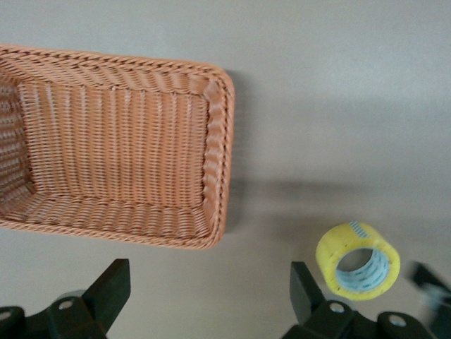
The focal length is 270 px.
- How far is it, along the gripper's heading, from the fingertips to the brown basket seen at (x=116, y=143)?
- 25.0 centimeters
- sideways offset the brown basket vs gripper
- Left 15.6 centimeters
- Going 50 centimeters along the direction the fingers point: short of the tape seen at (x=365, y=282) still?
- No
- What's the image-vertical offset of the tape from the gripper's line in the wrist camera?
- Down 13.6 centimeters
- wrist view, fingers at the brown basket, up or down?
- Up
